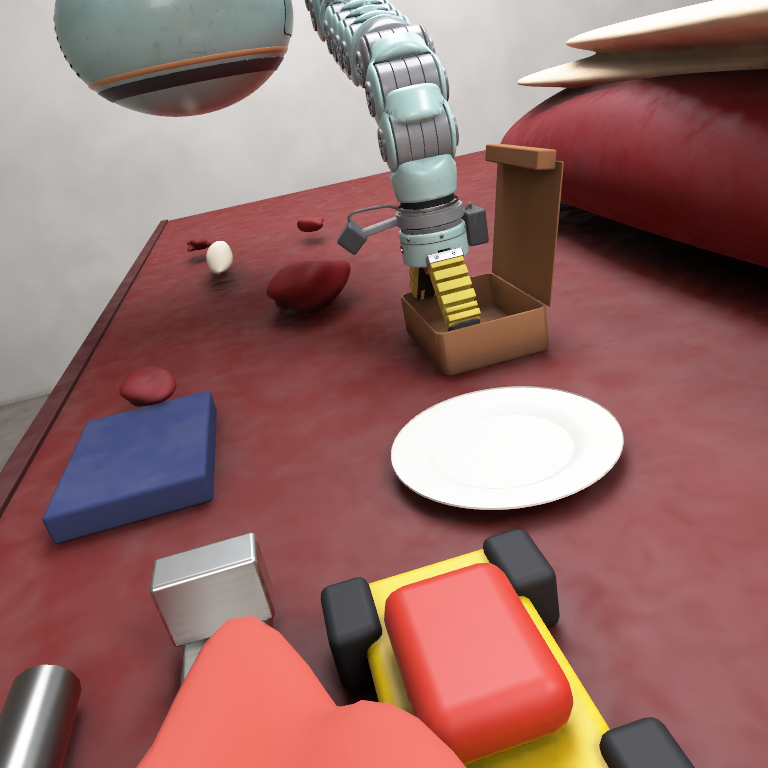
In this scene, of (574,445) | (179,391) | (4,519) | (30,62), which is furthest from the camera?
(30,62)

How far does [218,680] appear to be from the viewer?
211mm

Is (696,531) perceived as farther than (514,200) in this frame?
No

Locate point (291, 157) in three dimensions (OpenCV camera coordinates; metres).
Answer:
(-0.462, -1.132, 3.227)

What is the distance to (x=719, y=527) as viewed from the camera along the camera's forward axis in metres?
0.40

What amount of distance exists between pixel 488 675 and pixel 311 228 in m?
1.23

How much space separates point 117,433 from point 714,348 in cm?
57.8

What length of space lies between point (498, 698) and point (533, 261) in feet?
1.67

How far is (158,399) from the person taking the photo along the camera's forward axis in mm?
666

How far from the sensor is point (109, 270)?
3.24 m

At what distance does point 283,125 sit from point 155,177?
671mm

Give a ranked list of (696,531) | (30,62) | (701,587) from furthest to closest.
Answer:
(30,62) > (696,531) > (701,587)

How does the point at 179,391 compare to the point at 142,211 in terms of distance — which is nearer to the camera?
the point at 179,391

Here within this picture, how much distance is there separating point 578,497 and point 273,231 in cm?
132.7

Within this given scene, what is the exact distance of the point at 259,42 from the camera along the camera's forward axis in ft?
2.93

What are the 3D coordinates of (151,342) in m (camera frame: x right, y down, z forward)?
(-0.348, -0.062, 0.966)

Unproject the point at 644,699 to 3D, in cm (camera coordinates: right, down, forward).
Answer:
(12.3, 14.9, 30.6)

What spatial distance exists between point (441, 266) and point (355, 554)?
1.065 ft

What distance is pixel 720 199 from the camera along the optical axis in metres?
0.63

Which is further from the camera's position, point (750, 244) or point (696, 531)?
point (750, 244)

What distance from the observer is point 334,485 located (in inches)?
20.55

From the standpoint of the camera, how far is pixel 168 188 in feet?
10.36

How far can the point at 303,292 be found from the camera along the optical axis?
876 millimetres
